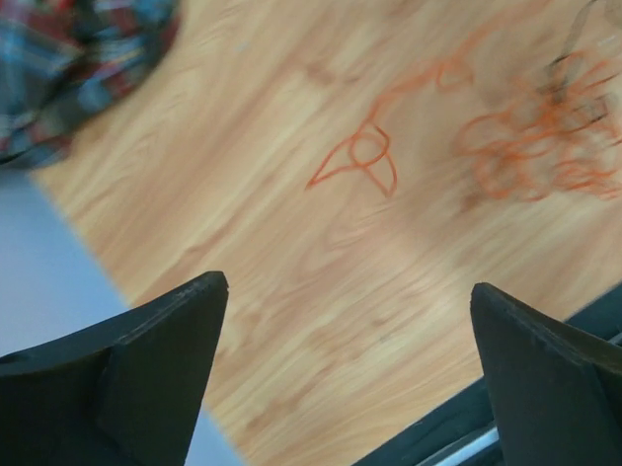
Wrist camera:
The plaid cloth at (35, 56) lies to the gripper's left.
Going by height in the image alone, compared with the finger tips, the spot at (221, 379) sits lower.
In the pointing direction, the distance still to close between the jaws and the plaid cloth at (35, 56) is 11.7 inches.
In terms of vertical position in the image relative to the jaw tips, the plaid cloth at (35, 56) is further up.
